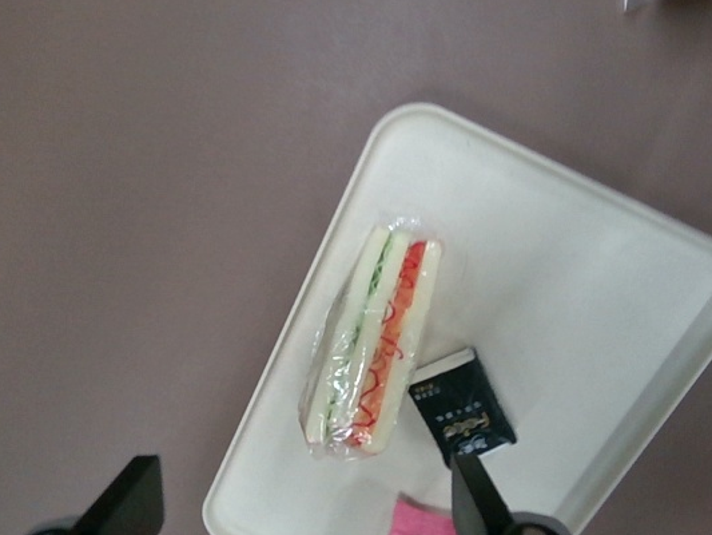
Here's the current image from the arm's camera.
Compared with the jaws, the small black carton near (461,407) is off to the right.
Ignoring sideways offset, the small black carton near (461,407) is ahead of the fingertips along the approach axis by 184 mm.
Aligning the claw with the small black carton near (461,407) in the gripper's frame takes 87 mm right and 53 mm down.
